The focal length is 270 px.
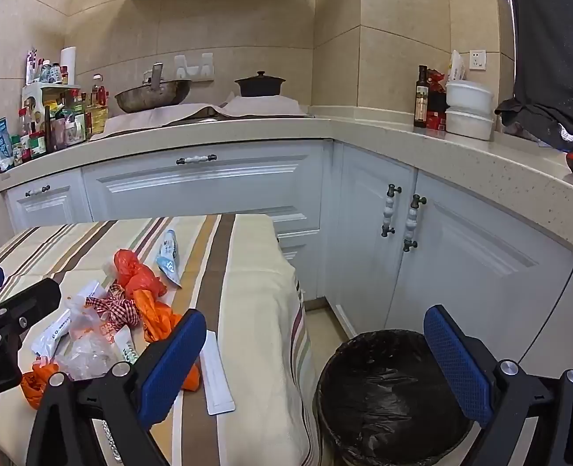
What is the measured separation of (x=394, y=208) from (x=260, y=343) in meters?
0.428

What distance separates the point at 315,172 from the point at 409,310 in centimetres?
51.1

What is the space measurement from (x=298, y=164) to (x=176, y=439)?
777 mm

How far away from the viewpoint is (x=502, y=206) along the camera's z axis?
28.3cm

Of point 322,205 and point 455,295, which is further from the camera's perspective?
point 322,205

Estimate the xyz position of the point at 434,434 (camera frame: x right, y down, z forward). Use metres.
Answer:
(0.238, 0.342, 0.308)

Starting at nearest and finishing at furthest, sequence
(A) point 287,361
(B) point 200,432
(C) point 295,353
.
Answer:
1. (B) point 200,432
2. (A) point 287,361
3. (C) point 295,353

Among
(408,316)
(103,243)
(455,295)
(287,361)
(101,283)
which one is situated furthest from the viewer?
(408,316)

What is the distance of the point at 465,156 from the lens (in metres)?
0.311

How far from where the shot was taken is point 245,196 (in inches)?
32.32

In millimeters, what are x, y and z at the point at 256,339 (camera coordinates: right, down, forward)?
(-31, 105, 254)

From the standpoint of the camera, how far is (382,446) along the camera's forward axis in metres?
0.339

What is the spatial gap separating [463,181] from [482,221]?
0.068 metres

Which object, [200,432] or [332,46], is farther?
[332,46]

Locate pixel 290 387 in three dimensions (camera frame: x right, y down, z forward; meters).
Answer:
(0.000, 0.133, 0.207)

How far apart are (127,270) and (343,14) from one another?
3.660 ft

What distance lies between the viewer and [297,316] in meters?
0.347

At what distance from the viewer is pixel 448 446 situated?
0.256 metres

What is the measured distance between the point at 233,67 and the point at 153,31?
0.477m

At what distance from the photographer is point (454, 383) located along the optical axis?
2.71 inches

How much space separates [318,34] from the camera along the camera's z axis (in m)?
1.055

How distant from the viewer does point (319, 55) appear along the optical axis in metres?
1.074

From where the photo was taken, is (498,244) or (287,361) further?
(498,244)
